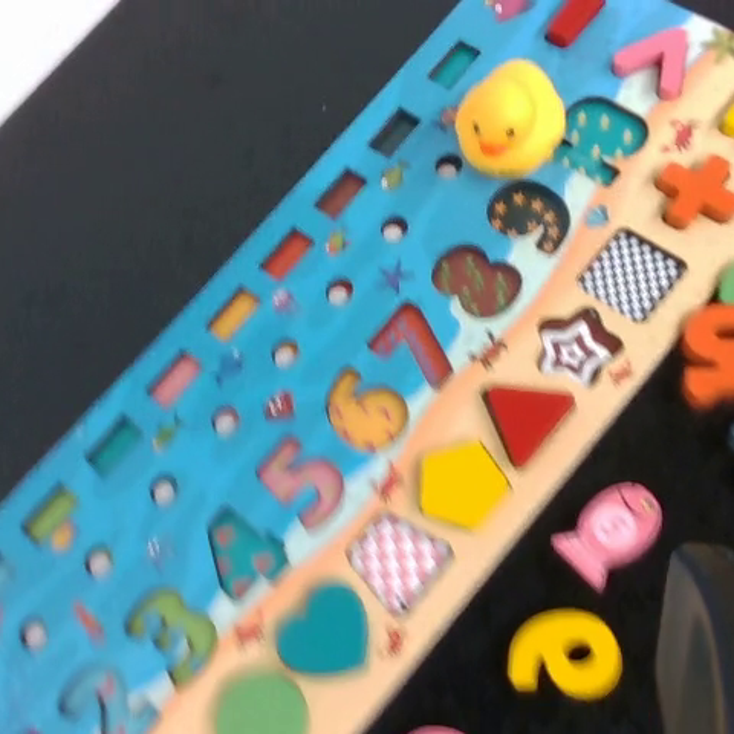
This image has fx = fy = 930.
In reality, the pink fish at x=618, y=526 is 2.5 cm wide.
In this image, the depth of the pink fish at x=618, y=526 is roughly 34.7 cm.
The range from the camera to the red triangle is 37.2 cm.
